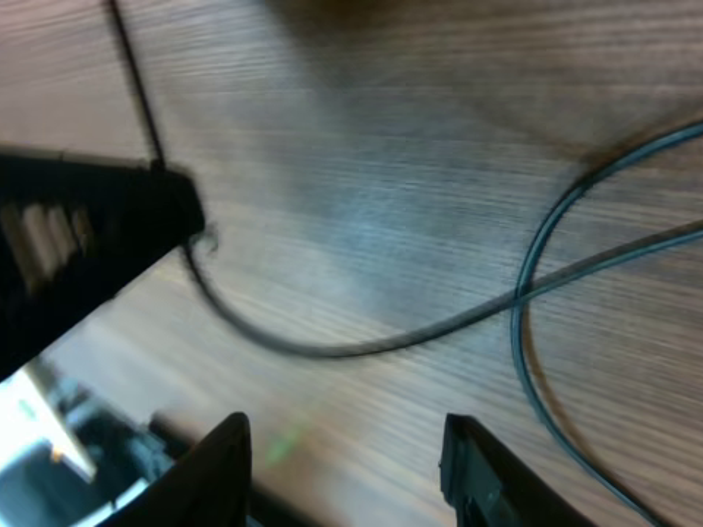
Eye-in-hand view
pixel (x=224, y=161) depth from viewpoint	19.6 cm
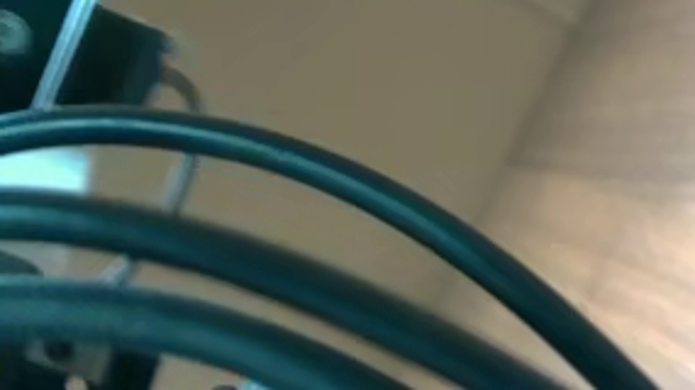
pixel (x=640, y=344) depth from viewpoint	55.0 cm
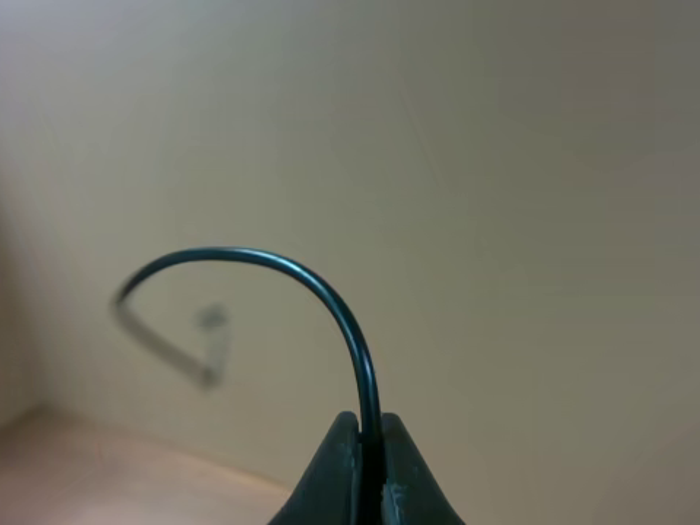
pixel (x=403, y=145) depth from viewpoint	50.2 cm
